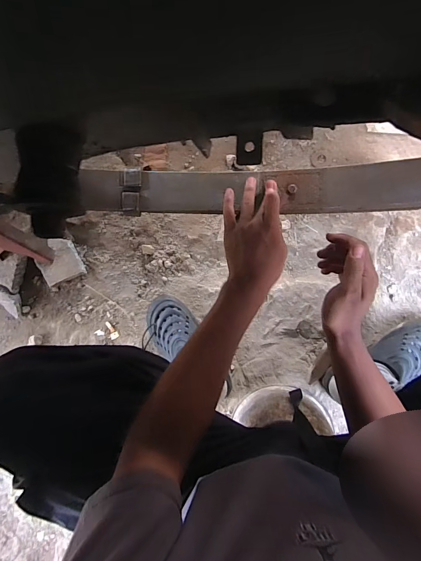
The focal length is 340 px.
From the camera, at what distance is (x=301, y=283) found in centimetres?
75.1

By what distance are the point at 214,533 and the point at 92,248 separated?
27.44 inches

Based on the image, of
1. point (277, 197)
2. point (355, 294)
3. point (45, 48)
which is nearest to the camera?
point (355, 294)

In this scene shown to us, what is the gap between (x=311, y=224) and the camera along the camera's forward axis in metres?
0.75

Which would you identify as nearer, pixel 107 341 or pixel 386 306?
pixel 386 306

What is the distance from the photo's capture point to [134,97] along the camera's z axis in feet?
2.11

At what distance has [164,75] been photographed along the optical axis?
24.86 inches

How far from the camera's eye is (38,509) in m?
0.39

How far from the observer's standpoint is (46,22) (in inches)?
20.69

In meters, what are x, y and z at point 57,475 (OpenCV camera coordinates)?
(-0.181, 0.230, 0.397)

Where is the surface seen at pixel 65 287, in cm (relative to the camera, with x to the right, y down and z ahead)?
(-36.9, 1.7, 85.8)

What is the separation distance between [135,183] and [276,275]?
0.875ft

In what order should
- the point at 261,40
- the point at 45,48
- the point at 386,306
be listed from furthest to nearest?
the point at 386,306, the point at 261,40, the point at 45,48

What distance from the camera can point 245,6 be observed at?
58.4 cm

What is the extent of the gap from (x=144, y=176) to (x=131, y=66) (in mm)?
243

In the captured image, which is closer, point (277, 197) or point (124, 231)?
point (277, 197)

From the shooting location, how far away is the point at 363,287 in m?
0.43

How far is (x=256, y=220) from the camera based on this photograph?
0.47 metres

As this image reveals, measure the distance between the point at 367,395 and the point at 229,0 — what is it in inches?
26.37

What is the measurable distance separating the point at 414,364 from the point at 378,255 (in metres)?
0.23

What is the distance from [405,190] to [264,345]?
16.93 inches

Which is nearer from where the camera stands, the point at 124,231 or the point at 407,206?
the point at 407,206

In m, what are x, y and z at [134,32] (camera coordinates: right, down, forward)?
(-0.132, -0.435, 0.589)
